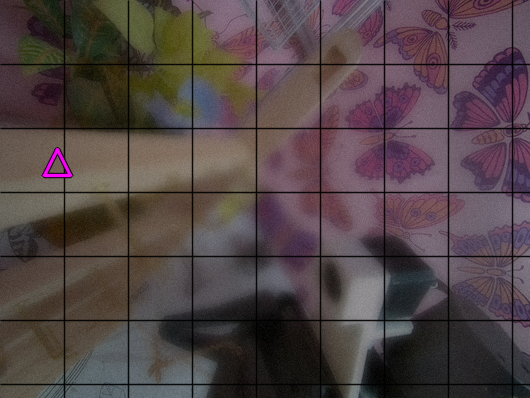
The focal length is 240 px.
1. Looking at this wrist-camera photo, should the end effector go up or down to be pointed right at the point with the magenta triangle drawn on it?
Judging by the wrist camera, the tool tip reaches alignment with the point with the magenta triangle drawn on it by moving up.
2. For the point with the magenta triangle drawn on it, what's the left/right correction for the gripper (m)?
The sideways correction needed to align the end effector with the point with the magenta triangle drawn on it is 0.052 metres left.
